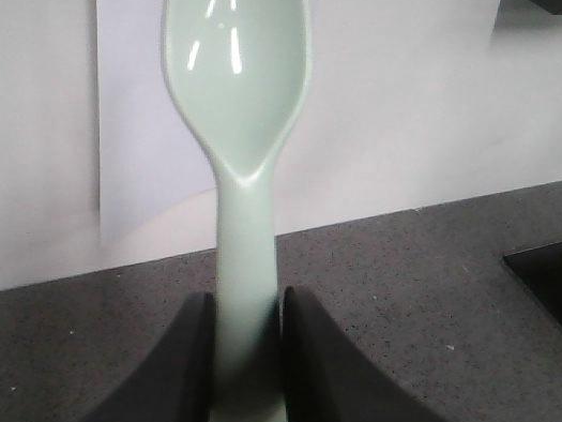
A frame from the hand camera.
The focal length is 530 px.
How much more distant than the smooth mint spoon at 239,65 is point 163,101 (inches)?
11.6
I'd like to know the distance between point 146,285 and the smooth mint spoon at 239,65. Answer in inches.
19.0
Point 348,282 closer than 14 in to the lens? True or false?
False
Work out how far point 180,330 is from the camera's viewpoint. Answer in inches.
3.7
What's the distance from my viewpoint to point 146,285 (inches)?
22.3
